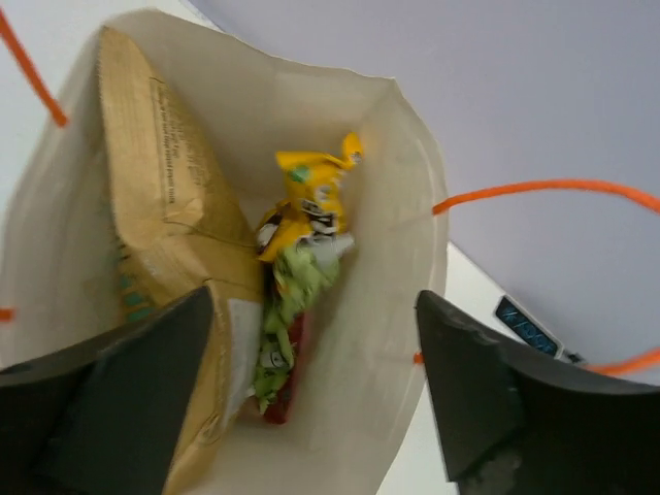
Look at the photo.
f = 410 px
Question: What is the forward (approach-axis) distance from the jaw tips to the bag seen at (258, 103)? I need it in centimetres. Round it.
Answer: 12

Question: what sideways move puts the gripper in line with the bag seen at (258, 103)? I need it in centimetres. Round it.
Answer: left by 3

